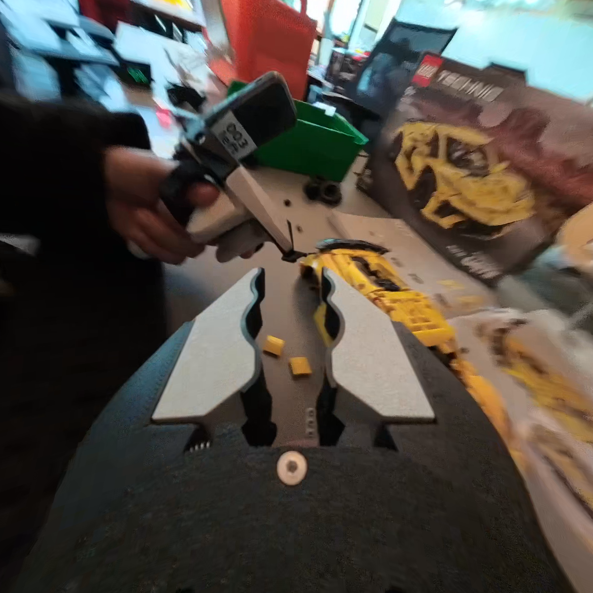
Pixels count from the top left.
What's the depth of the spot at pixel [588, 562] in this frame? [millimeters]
roughly 195mm
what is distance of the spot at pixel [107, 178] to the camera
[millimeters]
roughly 212mm
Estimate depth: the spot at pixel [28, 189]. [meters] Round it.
roughly 0.21m
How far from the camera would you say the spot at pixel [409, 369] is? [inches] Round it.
roughly 3in
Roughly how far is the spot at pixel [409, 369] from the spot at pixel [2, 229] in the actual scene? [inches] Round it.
roughly 14in
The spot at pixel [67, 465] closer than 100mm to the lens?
no
